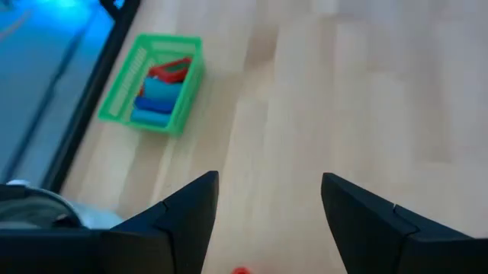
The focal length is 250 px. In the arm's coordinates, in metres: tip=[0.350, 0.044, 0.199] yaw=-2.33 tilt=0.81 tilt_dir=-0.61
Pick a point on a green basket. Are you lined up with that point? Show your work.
Green basket: pixel (156, 49)
Spot straight below the gripper: (283, 229)
Error right in the picture ≈ -0.183 m
Error up in the picture ≈ 0.273 m
Picture right, in the arm's axes = (cos(yaw), sin(yaw)) = (cos(-2.33), sin(-2.33)) = (-0.688, -0.725)
Picture up, in the arm's axes = (-sin(yaw), cos(yaw)) = (0.725, -0.688)
Move = error right * picture right + error up * picture up = -0.183 * (-0.688, -0.725) + 0.273 * (0.725, -0.688) = (0.324, -0.055) m
New position = tip + move = (0.350, 0.044) + (0.324, -0.055) = (0.674, -0.011) m
Distance to move = sqrt(0.324^2 + (-0.055)^2) = 0.329 m
Lined up (within 0.02 m)? 0.329 >= 0.02, so no
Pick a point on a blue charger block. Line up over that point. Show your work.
Blue charger block: pixel (162, 91)
Spot straight below the gripper: (283, 229)
Error right in the picture ≈ -0.161 m
Error up in the picture ≈ 0.187 m
Picture right, in the arm's axes = (cos(yaw), sin(yaw)) = (cos(-2.33), sin(-2.33)) = (-0.688, -0.725)
Picture up, in the arm's axes = (-sin(yaw), cos(yaw)) = (0.725, -0.688)
Move = error right * picture right + error up * picture up = -0.161 * (-0.688, -0.725) + 0.187 * (0.725, -0.688) = (0.246, -0.012) m
New position = tip + move = (0.350, 0.044) + (0.246, -0.012) = (0.596, 0.032) m
Distance to move = sqrt(0.246^2 + (-0.012)^2) = 0.246 m
Already lined up (within 0.02 m)? 0.246 >= 0.02, so no
